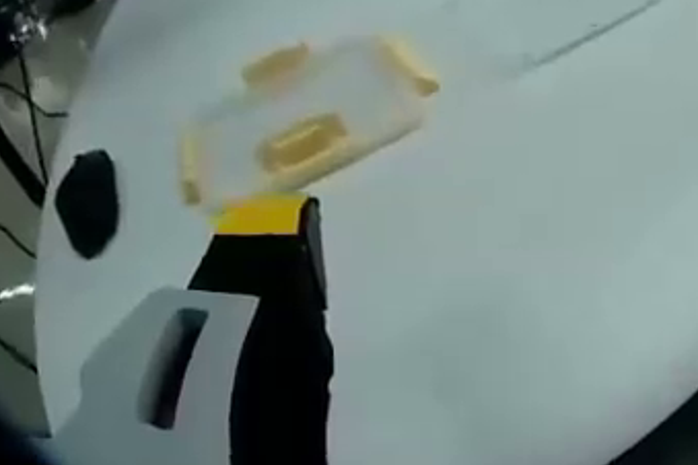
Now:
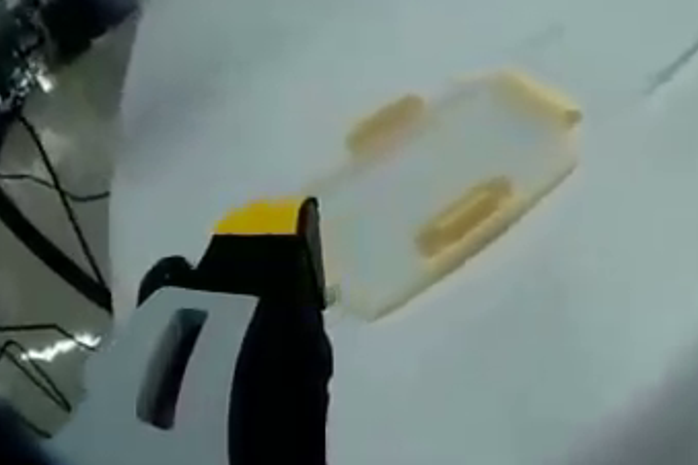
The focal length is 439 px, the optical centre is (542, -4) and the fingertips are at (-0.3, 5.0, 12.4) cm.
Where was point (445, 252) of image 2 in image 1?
[284, 171]
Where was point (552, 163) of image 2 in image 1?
[398, 118]
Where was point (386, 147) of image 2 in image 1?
[276, 85]
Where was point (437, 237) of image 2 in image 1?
[274, 156]
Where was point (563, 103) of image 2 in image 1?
[419, 71]
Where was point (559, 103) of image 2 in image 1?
[416, 71]
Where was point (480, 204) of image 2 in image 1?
[312, 136]
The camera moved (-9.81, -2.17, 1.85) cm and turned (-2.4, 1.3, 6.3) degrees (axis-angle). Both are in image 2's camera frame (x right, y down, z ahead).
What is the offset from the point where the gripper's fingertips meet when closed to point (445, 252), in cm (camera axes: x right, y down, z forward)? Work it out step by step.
Same point in image 1: (284, 171)
Lens distortion: too large to triangulate
Depth ≈ 19.3 cm
Right of the camera ≈ -4.9 cm
Down from the camera ≈ 13.1 cm
Offset = (right, down, depth) - fingertips = (-4.9, 13.1, 19.3) - (-0.3, 5.0, 12.4) = (-4.6, 8.1, 6.9) cm
Between the fingers? no
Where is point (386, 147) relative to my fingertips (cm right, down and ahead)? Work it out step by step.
Same point in image 1: (276, 85)
Lens distortion: too large to triangulate
Depth ≈ 27.1 cm
Right of the camera ≈ -10.6 cm
Down from the camera ≈ 10.2 cm
Offset = (right, down, depth) - fingertips = (-10.6, 10.2, 27.1) - (-0.3, 5.0, 12.4) = (-10.3, 5.2, 14.7) cm
Between the fingers? no
